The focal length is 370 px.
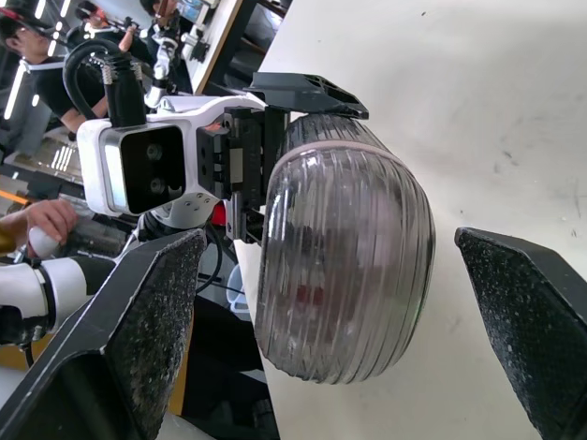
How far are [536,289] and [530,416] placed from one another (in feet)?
0.09

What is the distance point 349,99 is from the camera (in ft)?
0.52

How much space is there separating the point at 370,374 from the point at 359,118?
4.08 inches

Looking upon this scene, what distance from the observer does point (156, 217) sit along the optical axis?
1.163 feet

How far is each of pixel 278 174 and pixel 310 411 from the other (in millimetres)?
227

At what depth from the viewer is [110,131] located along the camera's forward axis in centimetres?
17.3

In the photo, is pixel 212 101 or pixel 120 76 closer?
pixel 120 76

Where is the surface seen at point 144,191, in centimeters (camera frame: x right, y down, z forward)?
(-7.6, -1.5, 18.7)

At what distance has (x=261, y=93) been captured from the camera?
0.19 meters

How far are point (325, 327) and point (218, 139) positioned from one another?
0.12 metres

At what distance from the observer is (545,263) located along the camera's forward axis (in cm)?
6.9

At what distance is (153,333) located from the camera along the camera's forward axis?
2.70 inches

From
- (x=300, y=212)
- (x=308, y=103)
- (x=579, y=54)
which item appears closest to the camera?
(x=300, y=212)

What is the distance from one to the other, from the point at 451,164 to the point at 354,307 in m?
0.17

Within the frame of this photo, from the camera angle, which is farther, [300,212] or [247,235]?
[247,235]

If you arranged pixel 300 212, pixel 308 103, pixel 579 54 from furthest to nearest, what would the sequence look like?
pixel 579 54 > pixel 308 103 > pixel 300 212

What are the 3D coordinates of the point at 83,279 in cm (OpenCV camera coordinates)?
(-20.9, 5.9, 36.4)

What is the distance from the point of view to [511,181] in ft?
0.65

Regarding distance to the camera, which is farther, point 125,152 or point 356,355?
point 125,152

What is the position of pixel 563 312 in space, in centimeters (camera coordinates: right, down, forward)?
(4.6, 1.6, 6.2)

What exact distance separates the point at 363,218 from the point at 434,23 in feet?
0.91

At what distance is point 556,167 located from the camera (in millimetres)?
180

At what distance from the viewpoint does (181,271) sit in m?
0.09
